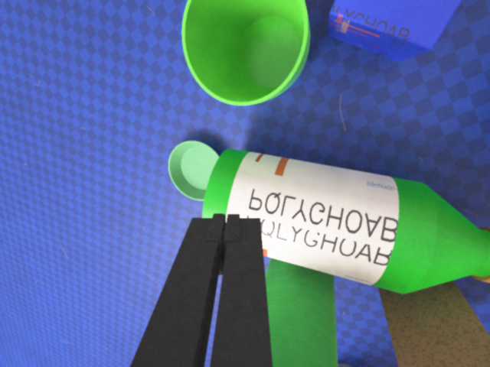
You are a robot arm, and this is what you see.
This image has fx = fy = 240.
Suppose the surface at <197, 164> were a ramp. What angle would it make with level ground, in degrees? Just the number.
0
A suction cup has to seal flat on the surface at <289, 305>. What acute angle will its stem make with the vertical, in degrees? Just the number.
90
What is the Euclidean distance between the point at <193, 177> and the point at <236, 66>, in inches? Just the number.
3.8
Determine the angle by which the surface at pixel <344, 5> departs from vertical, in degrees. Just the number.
90
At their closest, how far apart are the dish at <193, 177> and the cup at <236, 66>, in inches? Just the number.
2.0
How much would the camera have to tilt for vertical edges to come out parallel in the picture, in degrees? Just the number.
63
